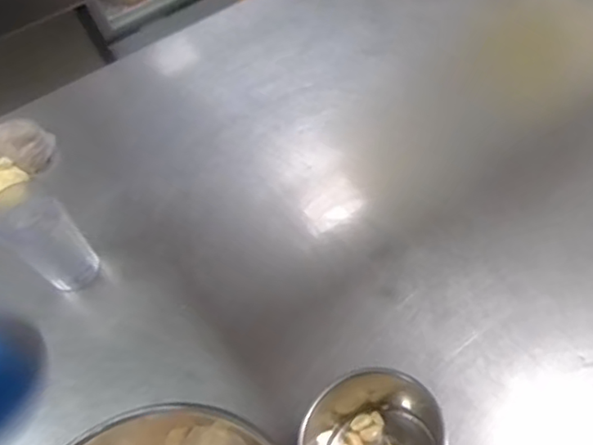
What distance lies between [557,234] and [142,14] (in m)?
1.724

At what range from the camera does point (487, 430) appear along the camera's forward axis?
2.391ft

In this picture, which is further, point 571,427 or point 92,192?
point 92,192

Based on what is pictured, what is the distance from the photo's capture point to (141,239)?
1.003 metres

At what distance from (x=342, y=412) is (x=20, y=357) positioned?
1.528 ft

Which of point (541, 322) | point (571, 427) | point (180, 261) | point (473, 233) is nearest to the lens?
point (571, 427)

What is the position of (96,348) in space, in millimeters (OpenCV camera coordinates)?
(-273, 176, 907)

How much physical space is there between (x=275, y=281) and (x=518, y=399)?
1.252 feet

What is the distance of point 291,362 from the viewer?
82.9cm

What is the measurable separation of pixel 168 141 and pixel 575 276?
28.27 inches

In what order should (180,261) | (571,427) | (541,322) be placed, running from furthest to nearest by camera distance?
(180,261), (541,322), (571,427)

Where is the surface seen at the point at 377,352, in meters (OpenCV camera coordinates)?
(0.111, 0.174, 0.805)

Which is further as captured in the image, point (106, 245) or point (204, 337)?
point (106, 245)

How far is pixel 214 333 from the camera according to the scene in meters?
0.886

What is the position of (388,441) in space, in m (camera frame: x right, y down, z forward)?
(0.115, 0.264, 0.733)

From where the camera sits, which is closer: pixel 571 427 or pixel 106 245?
pixel 571 427

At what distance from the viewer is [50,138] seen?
1.156 metres

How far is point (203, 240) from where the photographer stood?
98.7cm

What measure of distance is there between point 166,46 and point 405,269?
724 millimetres

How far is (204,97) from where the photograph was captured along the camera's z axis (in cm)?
115.9

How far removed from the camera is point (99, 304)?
943 mm

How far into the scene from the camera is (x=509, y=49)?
1.021 m

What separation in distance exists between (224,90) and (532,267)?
0.661m
